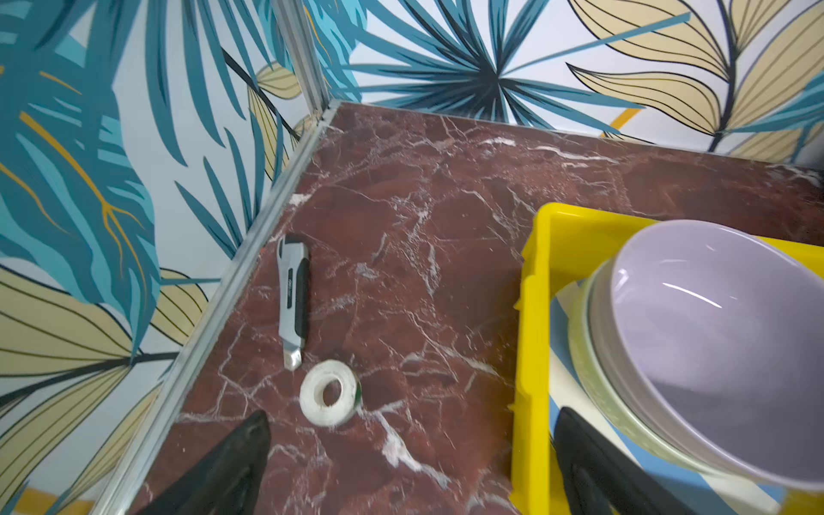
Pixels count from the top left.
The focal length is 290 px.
Along the approach direction, how far is the yellow plastic bin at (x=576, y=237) past the fingertips?
=> Around 19.6 centimeters.
Camera view: the white tape roll left or right of the gripper?
=> Left.
Left of the end effector or right of it, where's the yellow plastic bin?
=> Right.
In a straight line, how far is the lilac bowl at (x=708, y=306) from the fingertips?
=> Around 27.6 centimeters.
How far is the white tape roll beyond where the jaws currently end, along the gripper axis?
=> Around 11.7 centimeters.
